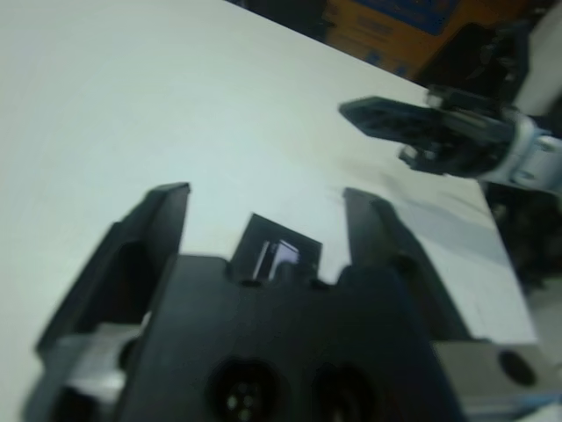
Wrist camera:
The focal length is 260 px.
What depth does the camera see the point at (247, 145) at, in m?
0.291 m
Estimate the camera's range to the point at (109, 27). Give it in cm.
40.1 cm
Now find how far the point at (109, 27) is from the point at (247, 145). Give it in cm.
33.0 cm
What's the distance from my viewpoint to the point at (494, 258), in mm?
266 mm
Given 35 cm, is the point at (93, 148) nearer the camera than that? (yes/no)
yes
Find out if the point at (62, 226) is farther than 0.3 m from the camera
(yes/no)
no
